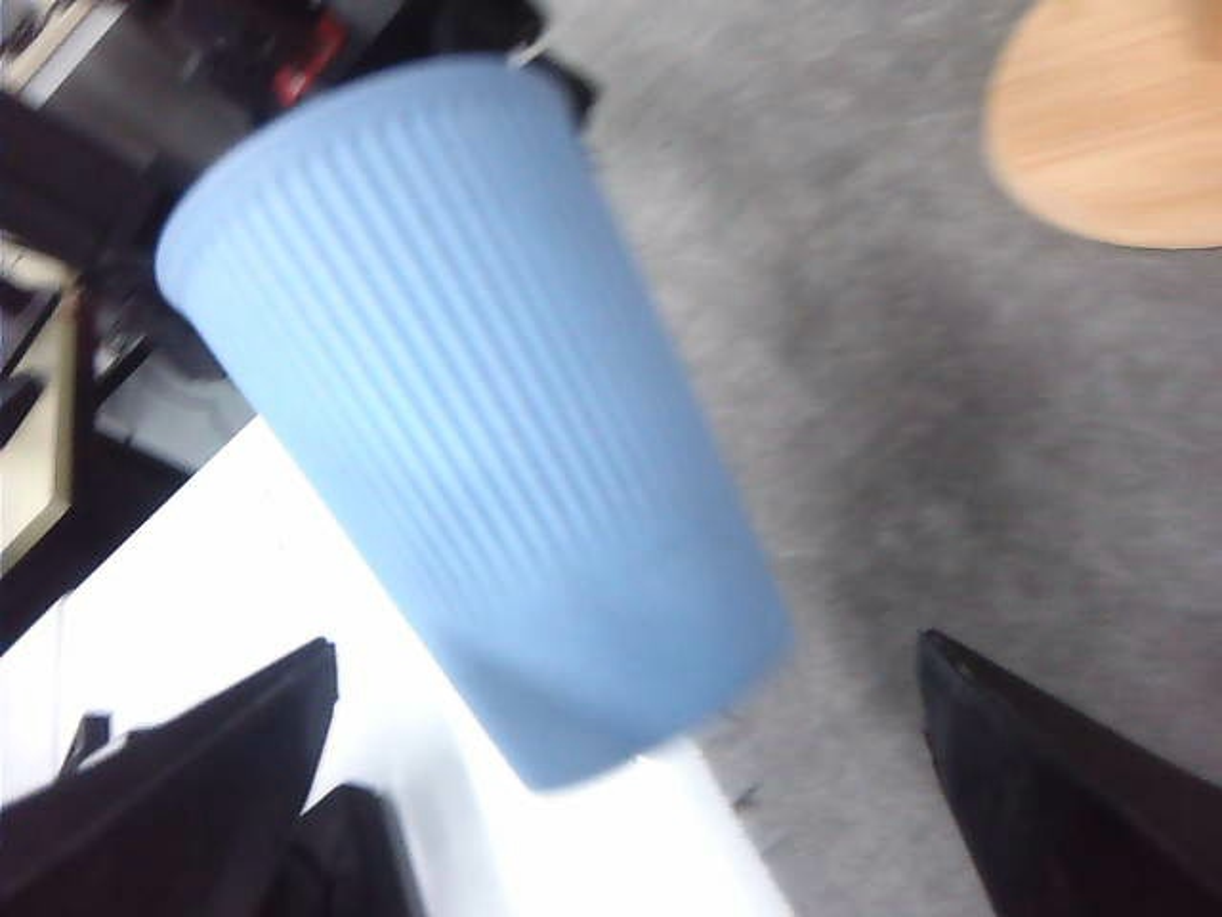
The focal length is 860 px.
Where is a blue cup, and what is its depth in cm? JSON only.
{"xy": [401, 266], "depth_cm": 10.4}
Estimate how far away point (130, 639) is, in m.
0.525
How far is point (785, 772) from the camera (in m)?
0.258
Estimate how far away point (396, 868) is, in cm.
32.0
